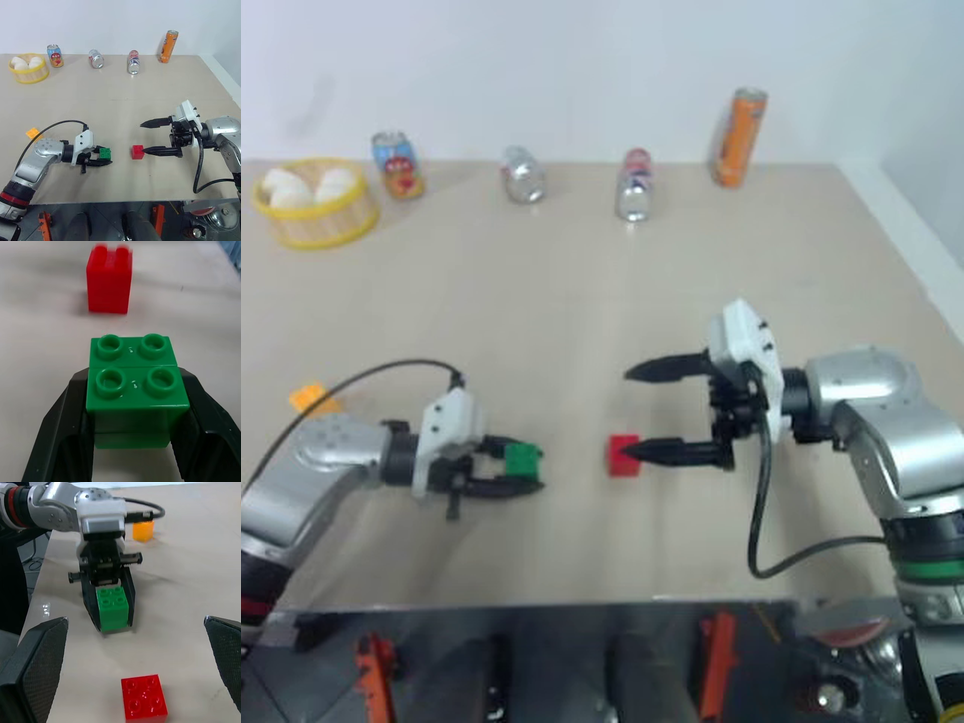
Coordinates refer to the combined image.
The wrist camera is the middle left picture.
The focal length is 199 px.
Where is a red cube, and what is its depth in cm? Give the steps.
Position in the image: (109, 285)
Endpoints: (86, 277), (131, 280)
Apparent size = √((131 − 86)² + (280 − 277)²) = 45 px
Actual size ≈ 3.4 cm
Distance = focal length × actual size / apparent size = 199 × 3.4 / 45 = 15.0 cm
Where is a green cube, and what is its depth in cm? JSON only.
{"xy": [134, 392], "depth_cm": 6.8}
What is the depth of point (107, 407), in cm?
6.4
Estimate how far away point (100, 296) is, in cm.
15.8
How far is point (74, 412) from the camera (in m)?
0.063
